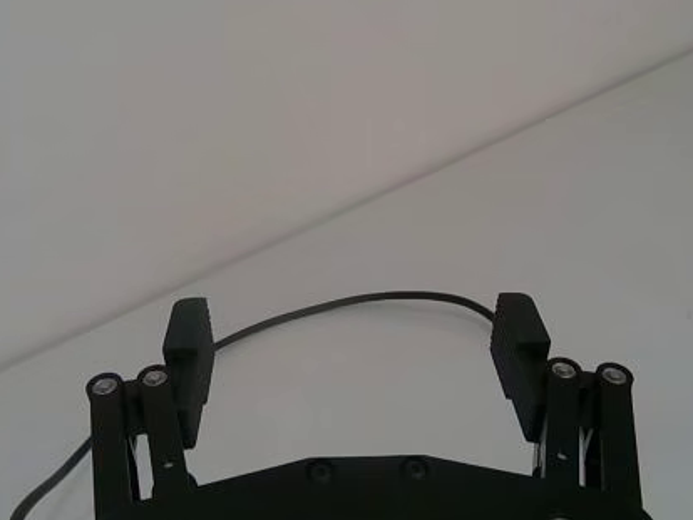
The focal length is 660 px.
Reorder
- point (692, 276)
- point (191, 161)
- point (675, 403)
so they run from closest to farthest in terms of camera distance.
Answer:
point (675, 403), point (692, 276), point (191, 161)

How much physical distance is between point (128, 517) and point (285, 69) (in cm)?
41.0

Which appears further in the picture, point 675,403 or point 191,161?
point 191,161

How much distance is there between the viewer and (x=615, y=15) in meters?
0.62

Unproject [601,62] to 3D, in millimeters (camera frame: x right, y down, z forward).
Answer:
(248, -192, 642)

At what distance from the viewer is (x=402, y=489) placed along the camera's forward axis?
109 millimetres

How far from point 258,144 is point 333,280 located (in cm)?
11.6

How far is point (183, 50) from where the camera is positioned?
16.93 inches

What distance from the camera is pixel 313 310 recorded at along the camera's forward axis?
428 mm

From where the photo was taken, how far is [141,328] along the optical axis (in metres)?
0.47

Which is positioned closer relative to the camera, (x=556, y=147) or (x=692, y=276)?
(x=692, y=276)

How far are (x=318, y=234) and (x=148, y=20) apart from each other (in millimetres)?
198

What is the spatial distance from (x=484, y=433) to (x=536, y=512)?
218 mm

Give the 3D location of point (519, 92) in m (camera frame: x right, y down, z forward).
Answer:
(0.158, -0.153, 0.603)

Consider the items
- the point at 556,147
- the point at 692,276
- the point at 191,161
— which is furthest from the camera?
the point at 556,147

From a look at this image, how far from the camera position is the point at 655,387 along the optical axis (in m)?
0.32

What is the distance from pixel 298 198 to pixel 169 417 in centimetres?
38.6

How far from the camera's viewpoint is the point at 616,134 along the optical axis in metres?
0.57

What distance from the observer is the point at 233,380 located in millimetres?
387

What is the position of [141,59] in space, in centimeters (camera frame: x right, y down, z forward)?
(-13.2, -12.9, 41.8)

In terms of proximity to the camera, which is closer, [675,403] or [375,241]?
[675,403]

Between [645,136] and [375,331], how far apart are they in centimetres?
31.7

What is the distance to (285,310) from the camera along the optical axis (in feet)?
1.43
